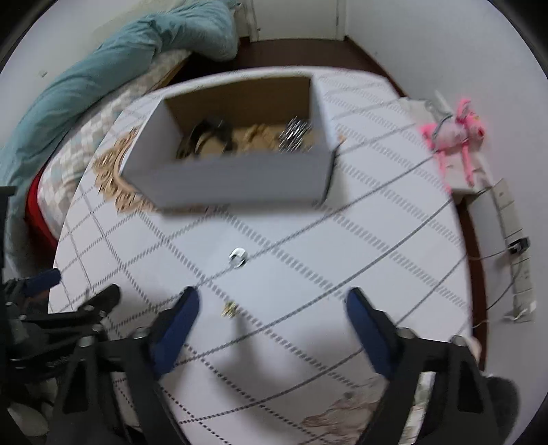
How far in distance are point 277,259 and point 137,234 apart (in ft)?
0.511

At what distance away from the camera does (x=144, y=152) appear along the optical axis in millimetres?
171

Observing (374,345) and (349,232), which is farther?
(349,232)

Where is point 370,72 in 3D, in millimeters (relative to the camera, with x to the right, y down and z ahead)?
(695, -1138, 1054)

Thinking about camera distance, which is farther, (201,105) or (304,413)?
(201,105)

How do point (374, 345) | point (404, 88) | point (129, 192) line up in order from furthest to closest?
point (404, 88) > point (129, 192) > point (374, 345)

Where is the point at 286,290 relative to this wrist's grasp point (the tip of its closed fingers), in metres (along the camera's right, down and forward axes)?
(0.010, 0.010, 0.036)

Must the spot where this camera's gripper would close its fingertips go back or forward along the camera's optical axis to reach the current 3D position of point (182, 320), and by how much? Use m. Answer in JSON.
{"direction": "back", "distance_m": 0.041}

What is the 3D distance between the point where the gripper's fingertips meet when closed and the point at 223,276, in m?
0.062

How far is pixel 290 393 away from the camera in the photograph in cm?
13.2

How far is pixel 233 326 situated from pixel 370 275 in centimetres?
12.1

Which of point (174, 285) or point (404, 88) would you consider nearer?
point (174, 285)

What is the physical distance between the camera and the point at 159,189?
0.167 meters

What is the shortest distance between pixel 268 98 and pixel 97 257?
27.8cm

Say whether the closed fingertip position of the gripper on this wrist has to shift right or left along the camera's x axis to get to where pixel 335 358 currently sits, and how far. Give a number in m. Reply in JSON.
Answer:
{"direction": "right", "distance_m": 0.049}

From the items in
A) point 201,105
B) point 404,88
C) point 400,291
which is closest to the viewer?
point 400,291

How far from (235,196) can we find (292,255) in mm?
72

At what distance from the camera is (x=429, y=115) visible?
54.9 cm

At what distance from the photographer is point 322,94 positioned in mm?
153

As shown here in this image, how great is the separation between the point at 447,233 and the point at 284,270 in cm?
17.6

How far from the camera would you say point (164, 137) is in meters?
0.202

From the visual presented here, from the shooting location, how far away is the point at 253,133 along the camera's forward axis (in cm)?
22.9

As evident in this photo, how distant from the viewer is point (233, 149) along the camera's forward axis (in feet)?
0.747

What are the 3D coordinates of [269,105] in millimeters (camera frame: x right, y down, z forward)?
(-4, -146, 210)

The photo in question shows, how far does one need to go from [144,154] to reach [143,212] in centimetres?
7.0

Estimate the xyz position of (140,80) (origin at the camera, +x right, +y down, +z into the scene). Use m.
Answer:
(-0.381, -0.438, 0.398)

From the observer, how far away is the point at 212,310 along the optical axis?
0.164m
